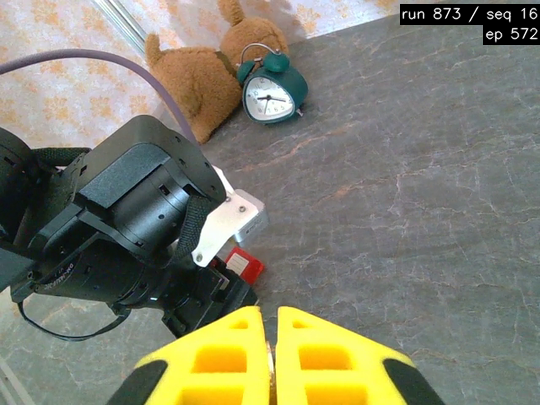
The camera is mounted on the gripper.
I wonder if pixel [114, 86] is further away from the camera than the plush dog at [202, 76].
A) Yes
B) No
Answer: A
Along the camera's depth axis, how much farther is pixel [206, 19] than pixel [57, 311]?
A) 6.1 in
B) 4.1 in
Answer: A
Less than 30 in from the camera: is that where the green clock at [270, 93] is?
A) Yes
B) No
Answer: A
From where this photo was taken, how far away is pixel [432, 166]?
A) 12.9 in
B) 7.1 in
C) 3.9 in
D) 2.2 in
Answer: A
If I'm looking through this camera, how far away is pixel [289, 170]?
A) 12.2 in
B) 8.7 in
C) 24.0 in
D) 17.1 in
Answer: D
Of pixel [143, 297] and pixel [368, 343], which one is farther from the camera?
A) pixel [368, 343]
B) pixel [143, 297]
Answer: B
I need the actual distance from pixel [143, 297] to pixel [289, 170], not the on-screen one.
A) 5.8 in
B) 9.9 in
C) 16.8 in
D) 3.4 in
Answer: B
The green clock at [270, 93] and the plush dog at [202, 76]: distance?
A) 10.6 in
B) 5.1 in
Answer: B
